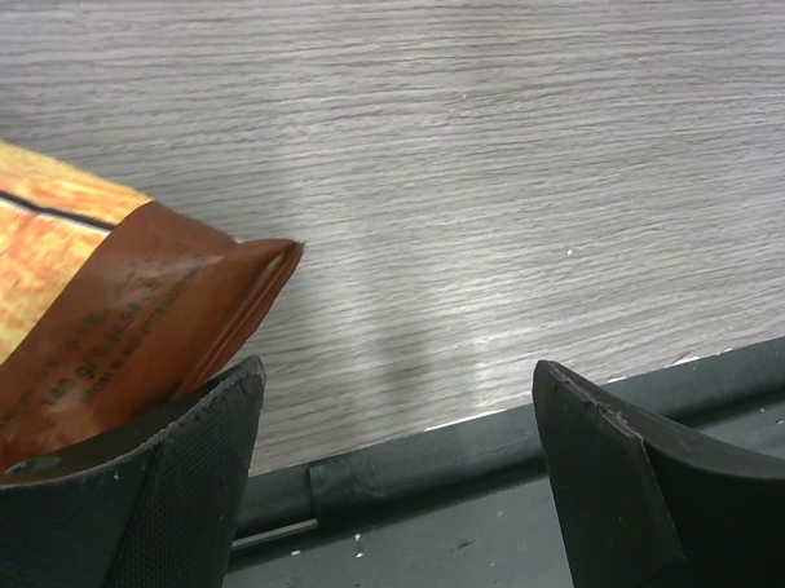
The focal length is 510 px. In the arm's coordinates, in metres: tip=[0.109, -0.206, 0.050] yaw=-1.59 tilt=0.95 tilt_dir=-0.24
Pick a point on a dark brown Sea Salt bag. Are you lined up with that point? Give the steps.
Dark brown Sea Salt bag: at (131, 300)
Where the gripper would land if lowered vertically: (373, 366)
Gap right in the picture ≈ -0.067 m
Gap up in the picture ≈ 0.019 m
Picture right, in the arm's axes = (cos(yaw), sin(yaw)) = (cos(-1.59), sin(-1.59)) = (-0.019, -1.000)
Picture up, in the arm's axes = (-sin(yaw), cos(yaw)) = (1.000, -0.019)
Move = gap right * picture right + gap up * picture up = -0.067 * (-0.019, -1.000) + 0.019 * (1.000, -0.019) = (0.020, 0.067) m
Target = tip + move = (0.109, -0.206) + (0.020, 0.067) = (0.129, -0.139) m
Distance to move = sqrt(0.020^2 + 0.067^2) = 0.070 m
Lined up (within 0.02 m)? 0.070 >= 0.02, so no
